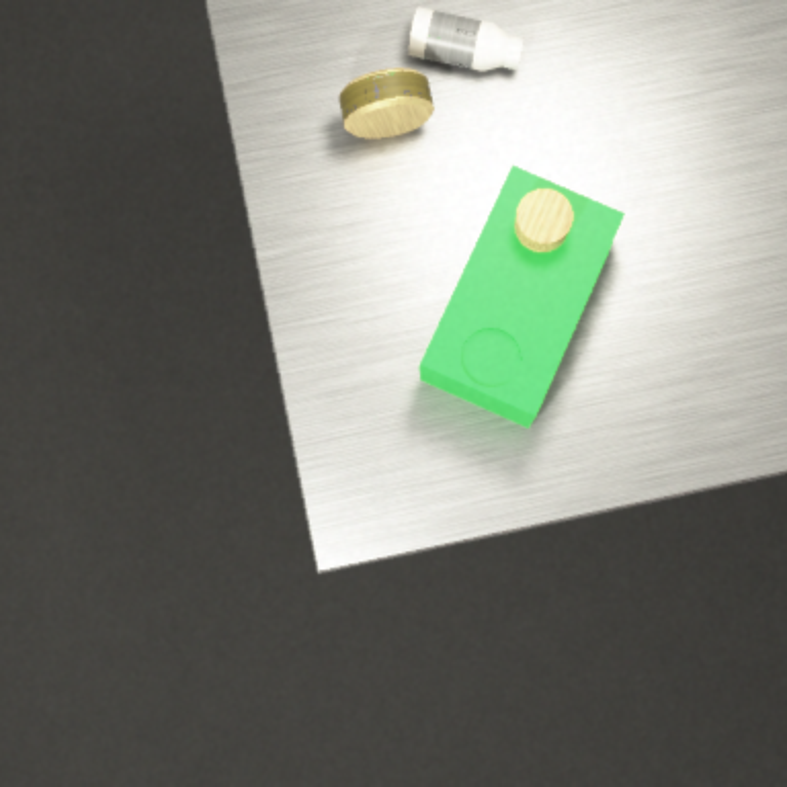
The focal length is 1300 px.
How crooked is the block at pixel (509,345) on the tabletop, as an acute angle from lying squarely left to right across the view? 65 deg
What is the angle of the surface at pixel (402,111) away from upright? 2 deg
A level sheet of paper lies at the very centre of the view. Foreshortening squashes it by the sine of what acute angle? 81 deg
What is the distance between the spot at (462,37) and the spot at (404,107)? 98 mm
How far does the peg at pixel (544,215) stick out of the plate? 30 mm
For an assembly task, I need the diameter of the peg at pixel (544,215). 48 mm
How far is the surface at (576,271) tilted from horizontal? 0 deg
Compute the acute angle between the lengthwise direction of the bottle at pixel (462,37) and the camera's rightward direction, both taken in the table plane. 13 deg
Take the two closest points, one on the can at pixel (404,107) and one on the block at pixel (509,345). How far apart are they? 94 mm
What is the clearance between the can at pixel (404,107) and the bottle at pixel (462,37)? 31 mm
